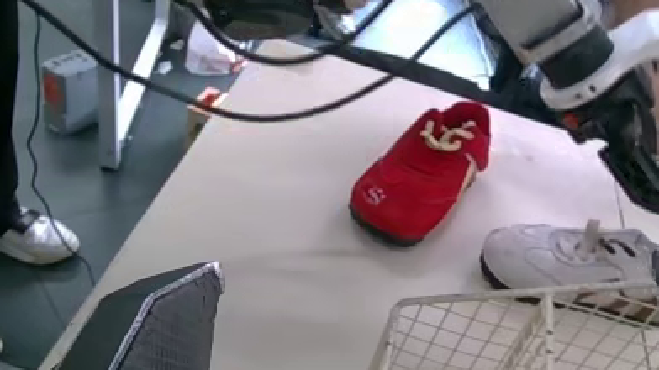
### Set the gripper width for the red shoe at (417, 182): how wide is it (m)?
I'd say 0.070 metres.

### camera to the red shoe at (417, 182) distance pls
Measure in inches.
Around 20.9 inches.

